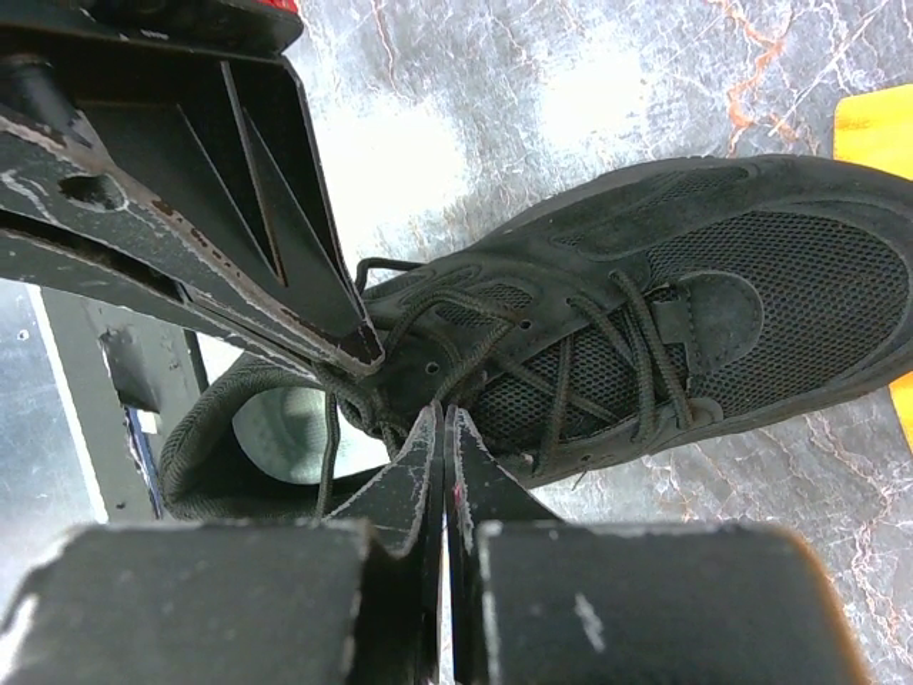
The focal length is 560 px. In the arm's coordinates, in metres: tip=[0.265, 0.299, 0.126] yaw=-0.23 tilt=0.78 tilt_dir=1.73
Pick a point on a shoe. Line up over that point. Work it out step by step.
Shoe: pixel (674, 303)
Where the gripper would land: (534, 353)
Offset right in the image ≈ 0.057 m
Offset up in the image ≈ 0.030 m
Image right, in the arm's axes = (cos(yaw), sin(yaw)) = (cos(-0.23), sin(-0.23)) = (0.974, -0.228)
Image up, in the arm's axes = (-sin(yaw), cos(yaw)) = (0.228, 0.974)
Move = offset right × image right + offset up × image up = 0.057 × (0.974, -0.228) + 0.030 × (0.228, 0.974) = (0.062, 0.016) m
New position = tip + move = (0.265, 0.299) + (0.062, 0.016) = (0.327, 0.315) m
Distance to move = √(0.062² + 0.016²) = 0.064 m
Lined up to begin with (within 0.02 m)? 0.064 ≥ 0.02, so no
